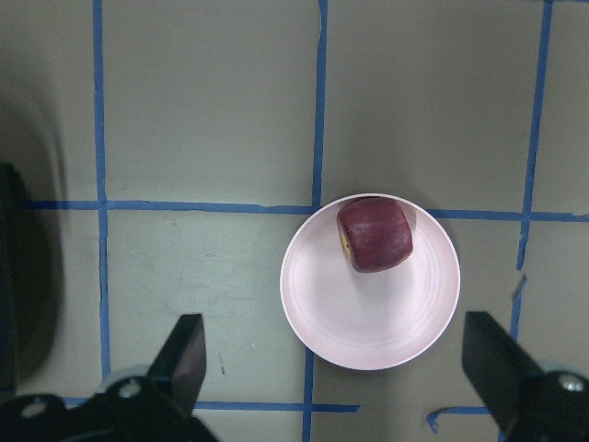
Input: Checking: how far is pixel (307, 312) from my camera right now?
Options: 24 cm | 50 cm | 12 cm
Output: 50 cm
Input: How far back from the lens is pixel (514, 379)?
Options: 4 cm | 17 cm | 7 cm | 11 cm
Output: 11 cm
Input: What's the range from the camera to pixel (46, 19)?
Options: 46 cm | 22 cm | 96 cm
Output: 46 cm
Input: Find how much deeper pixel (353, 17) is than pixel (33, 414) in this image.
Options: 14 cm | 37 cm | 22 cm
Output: 37 cm
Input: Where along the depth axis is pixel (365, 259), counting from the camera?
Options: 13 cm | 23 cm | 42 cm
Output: 42 cm
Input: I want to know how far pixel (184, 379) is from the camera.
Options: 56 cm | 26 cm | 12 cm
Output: 12 cm
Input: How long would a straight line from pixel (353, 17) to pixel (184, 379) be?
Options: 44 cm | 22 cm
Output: 44 cm
